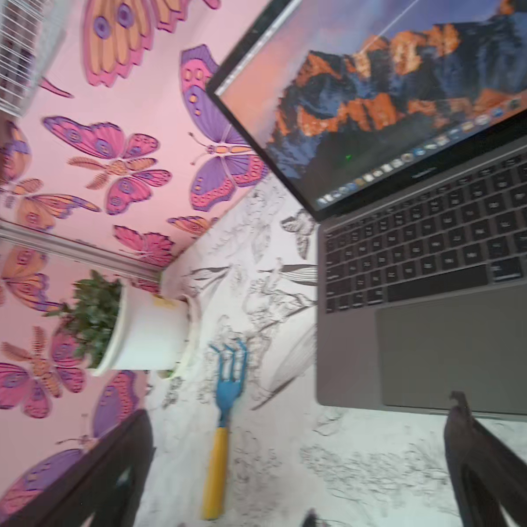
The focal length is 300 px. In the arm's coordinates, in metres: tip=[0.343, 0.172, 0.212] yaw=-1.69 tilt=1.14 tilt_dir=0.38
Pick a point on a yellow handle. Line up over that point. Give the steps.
Yellow handle: pixel (217, 474)
Where the gripper would land: (492, 422)
Gap right in the image ≈ -0.351 m
Gap up in the image ≈ -0.067 m
Image right, in the arm's axes = (cos(yaw), sin(yaw)) = (cos(-1.69), sin(-1.69)) = (-0.119, -0.993)
Image up, in the arm's axes = (-sin(yaw), cos(yaw)) = (0.993, -0.119)
Move = gap right × image right + gap up × image up = -0.351 × (-0.119, -0.993) + (-0.067) × (0.993, -0.119) = (-0.025, 0.357) m
Target = tip + move = (0.343, 0.172) + (-0.025, 0.357) = (0.318, 0.529) m
Length of the move = √((-0.025)² + 0.357²) = 0.358 m
Lined up already (within 0.02 m)? 0.358 ≥ 0.02, so no
